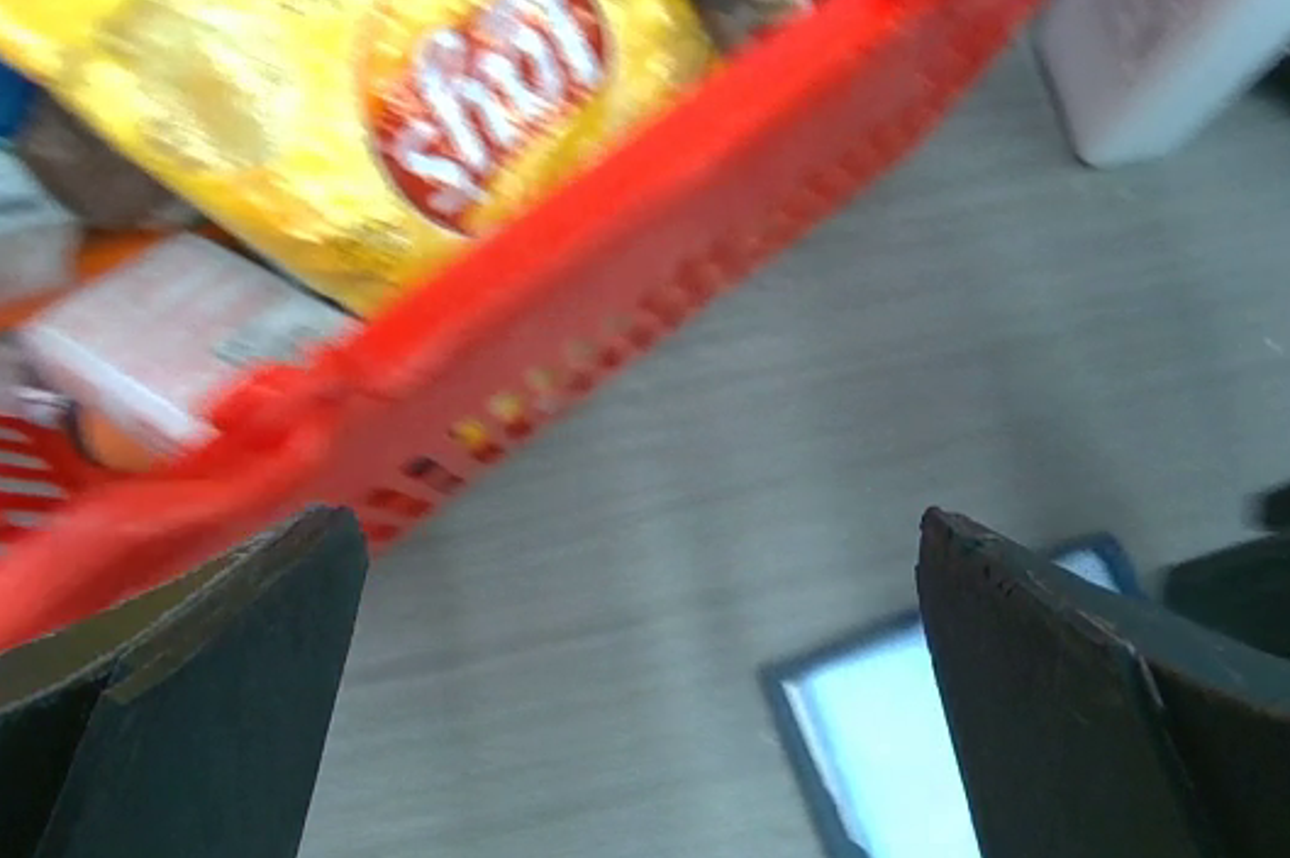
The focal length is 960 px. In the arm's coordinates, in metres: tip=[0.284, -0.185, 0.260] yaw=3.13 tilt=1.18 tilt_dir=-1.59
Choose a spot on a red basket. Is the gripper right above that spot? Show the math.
Red basket: at (918, 10)
Going straight down, the gripper lands at: (632, 645)
Error right in the image ≈ 0.054 m
Error up in the image ≈ 0.103 m
Image right, in the arm's axes = (cos(yaw), sin(yaw)) = (cos(3.13), sin(3.13)) = (-1.000, 0.012)
Image up, in the arm's axes = (-sin(yaw), cos(yaw)) = (-0.012, -1.000)
Move = error right × image right + error up × image up = 0.054 × (-1.000, 0.012) + 0.103 × (-0.012, -1.000) = (-0.055, -0.102) m
Target = tip + move = (0.284, -0.185) + (-0.055, -0.102) = (0.229, -0.287) m
Length of the move = √((-0.055)² + (-0.102)²) = 0.116 m
Lined up (within 0.02 m)? 0.116 ≥ 0.02, so no
